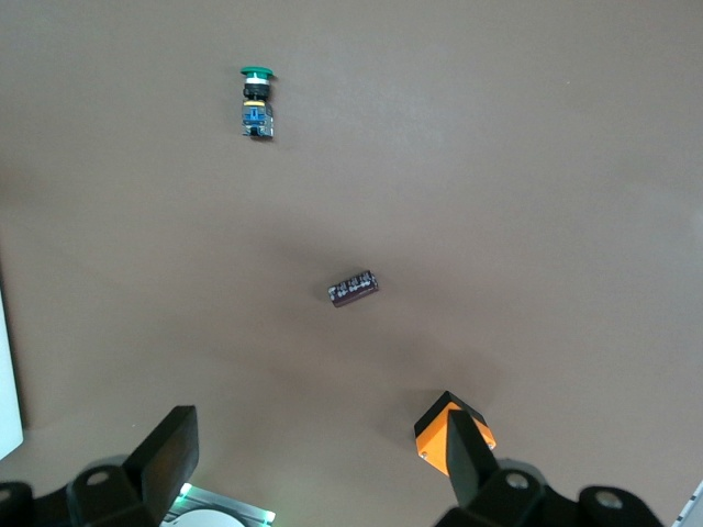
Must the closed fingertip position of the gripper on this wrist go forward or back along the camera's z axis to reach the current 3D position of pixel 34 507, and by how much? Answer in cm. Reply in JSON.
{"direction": "back", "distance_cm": 6.2}

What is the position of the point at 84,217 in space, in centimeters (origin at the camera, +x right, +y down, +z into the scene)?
(-36.5, -6.4, 56.9)

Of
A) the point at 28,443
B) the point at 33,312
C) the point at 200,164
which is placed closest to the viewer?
the point at 200,164

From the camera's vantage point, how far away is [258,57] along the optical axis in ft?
1.701

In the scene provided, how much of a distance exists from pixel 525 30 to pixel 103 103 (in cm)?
52.9

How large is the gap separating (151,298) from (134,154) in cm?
19.5

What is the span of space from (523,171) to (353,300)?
0.273m

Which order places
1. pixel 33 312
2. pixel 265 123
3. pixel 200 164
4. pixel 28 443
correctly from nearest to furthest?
pixel 265 123 → pixel 200 164 → pixel 33 312 → pixel 28 443

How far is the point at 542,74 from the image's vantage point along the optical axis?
20.11 inches

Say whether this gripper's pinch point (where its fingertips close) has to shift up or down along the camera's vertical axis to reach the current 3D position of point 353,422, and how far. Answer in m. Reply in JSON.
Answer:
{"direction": "down", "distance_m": 0.171}

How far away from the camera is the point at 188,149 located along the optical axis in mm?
545

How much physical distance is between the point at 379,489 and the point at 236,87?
0.606m

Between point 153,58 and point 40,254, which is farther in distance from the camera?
point 40,254

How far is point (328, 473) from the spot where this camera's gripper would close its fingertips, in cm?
54.6

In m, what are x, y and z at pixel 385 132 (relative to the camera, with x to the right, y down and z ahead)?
(0.038, -0.167, 0.532)

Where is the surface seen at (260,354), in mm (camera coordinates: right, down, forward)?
(-133, 126, 604)

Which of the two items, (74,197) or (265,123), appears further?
(74,197)

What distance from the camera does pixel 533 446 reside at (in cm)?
62.2

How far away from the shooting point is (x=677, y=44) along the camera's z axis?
49.9cm

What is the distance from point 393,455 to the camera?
24.91 inches

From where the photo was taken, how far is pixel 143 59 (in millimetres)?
523

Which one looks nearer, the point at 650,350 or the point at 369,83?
the point at 369,83

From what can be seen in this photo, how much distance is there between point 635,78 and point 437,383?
1.517 ft

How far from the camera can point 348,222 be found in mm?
559

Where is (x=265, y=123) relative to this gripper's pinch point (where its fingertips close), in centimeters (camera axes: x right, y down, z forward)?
(-9.6, -23.0, 34.4)

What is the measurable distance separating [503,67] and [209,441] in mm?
658

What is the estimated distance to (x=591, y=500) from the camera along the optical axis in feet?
0.316
